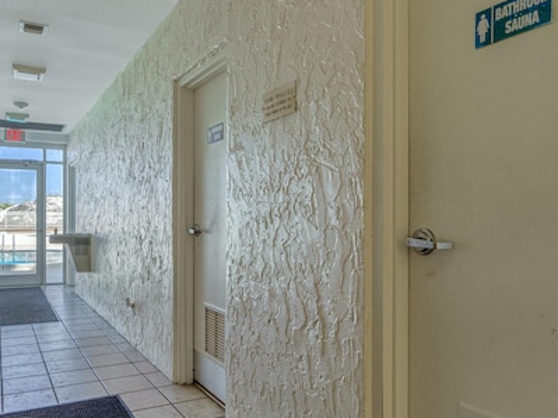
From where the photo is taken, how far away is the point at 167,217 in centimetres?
347

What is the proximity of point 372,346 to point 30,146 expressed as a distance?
8.02 meters

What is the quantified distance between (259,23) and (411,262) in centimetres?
132

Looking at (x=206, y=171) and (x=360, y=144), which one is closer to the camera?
(x=360, y=144)

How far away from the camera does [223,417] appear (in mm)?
2766

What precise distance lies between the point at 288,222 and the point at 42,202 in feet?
24.0

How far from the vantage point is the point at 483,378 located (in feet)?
4.32

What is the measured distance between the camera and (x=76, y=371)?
11.9ft

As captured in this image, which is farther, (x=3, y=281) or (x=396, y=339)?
(x=3, y=281)

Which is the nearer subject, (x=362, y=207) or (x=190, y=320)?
(x=362, y=207)

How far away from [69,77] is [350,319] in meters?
4.40

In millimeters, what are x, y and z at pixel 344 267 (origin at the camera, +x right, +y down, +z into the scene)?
(224, 200, 1700)

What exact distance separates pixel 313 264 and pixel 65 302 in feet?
18.5

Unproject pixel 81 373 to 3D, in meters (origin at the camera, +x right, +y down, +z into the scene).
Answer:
(-1.40, 1.17, 3.56)

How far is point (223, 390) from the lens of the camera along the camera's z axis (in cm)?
293

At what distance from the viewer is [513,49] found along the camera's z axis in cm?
125

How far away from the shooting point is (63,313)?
583 centimetres

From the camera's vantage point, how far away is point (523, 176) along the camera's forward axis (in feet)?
4.02

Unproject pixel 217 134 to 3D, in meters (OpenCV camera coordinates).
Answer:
(-0.37, -0.45, 3.02)

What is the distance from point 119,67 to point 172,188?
1.97 metres

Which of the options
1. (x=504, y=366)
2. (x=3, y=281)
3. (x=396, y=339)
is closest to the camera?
(x=504, y=366)

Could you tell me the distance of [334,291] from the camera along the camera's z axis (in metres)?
1.75

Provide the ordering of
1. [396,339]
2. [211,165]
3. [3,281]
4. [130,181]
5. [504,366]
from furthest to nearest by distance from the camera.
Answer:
[3,281], [130,181], [211,165], [396,339], [504,366]
